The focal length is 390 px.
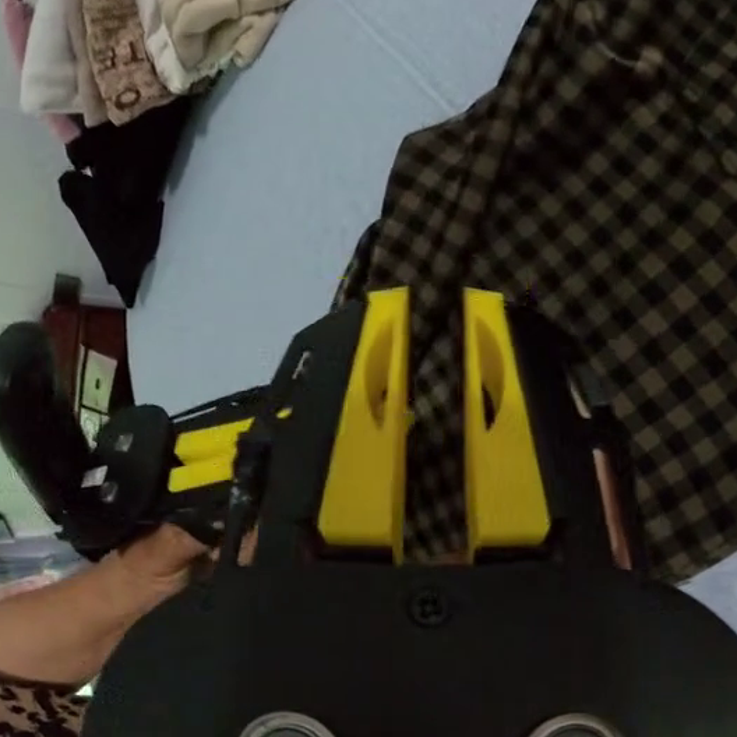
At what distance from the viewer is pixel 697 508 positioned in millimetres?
139

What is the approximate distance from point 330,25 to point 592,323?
0.486m

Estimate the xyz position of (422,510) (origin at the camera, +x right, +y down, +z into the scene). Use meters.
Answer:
(0.033, 0.095, 0.252)

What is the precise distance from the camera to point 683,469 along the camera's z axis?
0.476 ft

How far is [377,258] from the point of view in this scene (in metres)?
0.268

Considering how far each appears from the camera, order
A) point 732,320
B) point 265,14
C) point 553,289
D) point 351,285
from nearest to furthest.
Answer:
point 732,320, point 553,289, point 351,285, point 265,14

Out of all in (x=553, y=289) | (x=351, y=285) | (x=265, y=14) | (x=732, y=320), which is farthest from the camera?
(x=265, y=14)

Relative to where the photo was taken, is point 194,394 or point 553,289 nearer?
point 553,289

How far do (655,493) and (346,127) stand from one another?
1.273 feet

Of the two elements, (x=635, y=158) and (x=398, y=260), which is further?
(x=398, y=260)

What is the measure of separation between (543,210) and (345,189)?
20.3cm

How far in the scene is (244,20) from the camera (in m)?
0.469

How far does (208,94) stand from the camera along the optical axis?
677 mm

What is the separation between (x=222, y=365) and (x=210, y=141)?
0.433 metres

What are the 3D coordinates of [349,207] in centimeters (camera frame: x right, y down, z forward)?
(-2.0, -14.2, 33.0)

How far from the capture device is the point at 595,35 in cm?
13.6

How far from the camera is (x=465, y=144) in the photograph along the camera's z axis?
21.6cm

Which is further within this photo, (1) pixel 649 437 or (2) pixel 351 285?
(2) pixel 351 285

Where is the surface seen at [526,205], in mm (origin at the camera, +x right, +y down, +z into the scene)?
(89, -93, 197)

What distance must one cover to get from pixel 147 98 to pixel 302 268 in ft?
1.629

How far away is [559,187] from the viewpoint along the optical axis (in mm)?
183

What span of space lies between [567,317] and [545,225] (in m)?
0.054

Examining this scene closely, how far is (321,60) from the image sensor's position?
14.98 inches
